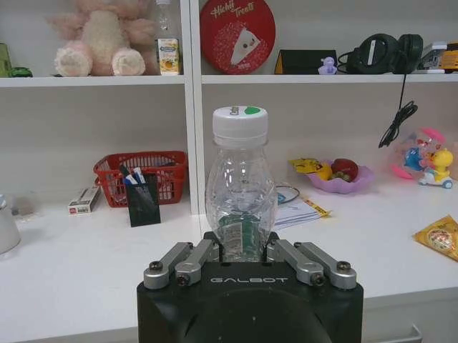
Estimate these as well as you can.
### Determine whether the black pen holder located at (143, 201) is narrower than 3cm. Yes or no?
No

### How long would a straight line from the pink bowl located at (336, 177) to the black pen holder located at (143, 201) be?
56.2cm

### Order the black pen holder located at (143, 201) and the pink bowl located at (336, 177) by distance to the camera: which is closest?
The black pen holder

